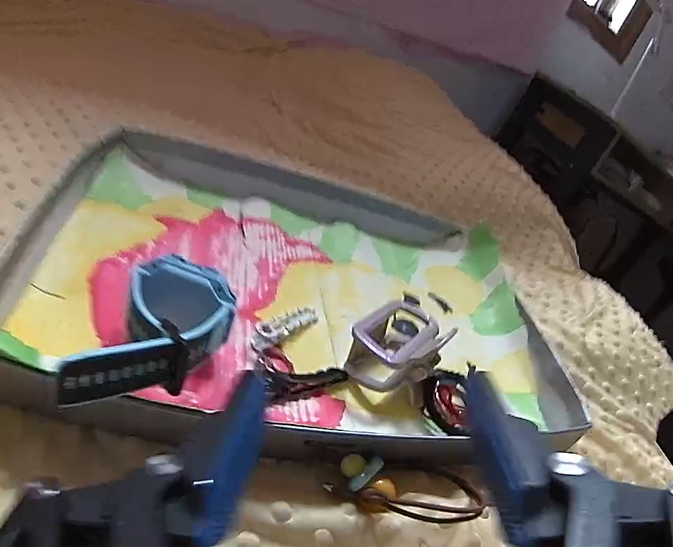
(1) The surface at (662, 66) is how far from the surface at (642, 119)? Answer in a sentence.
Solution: The direct distance between the surface at (642, 119) and the surface at (662, 66) works out to 230 mm.
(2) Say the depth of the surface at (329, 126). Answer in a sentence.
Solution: From the lens, the surface at (329, 126) is about 685 mm away.
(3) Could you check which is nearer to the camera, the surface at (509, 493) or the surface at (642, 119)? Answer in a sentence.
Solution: Of the surface at (642, 119) and the surface at (509, 493), the one nearer the lens is the surface at (509, 493).
